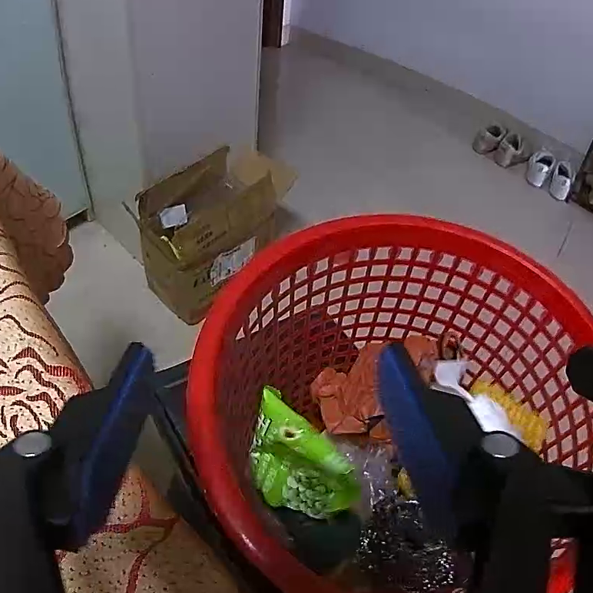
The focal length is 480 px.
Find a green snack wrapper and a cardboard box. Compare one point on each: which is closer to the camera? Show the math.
Green snack wrapper: pixel (299, 470), depth ≈ 19.4 cm
Cardboard box: pixel (230, 200), depth ≈ 92.0 cm
Comparison: 19.4 < 92.0
Answer: green snack wrapper
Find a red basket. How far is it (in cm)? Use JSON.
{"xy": [337, 286], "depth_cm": 26.0}
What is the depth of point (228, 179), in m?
1.029
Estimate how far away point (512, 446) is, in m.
0.073
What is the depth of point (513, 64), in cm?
154.5
